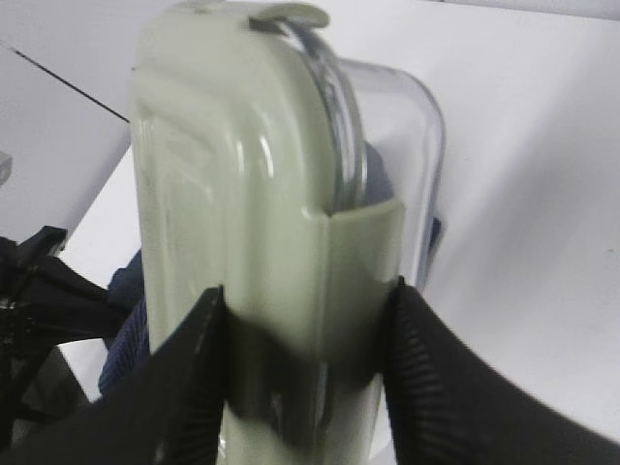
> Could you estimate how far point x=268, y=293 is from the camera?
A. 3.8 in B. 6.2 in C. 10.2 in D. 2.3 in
A
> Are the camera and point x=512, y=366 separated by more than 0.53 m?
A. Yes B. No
B
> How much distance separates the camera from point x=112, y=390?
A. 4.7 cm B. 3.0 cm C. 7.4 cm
C
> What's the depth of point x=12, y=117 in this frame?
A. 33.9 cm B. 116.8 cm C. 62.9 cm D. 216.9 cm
C
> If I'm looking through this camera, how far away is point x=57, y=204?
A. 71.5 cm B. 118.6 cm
A
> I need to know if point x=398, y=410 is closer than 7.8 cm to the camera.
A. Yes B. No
B
